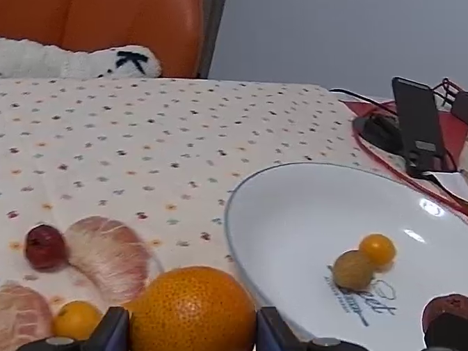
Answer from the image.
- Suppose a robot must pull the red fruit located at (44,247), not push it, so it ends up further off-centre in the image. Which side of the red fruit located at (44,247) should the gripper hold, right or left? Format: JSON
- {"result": "left"}
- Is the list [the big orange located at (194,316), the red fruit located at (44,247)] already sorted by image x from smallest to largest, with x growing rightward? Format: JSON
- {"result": "no"}
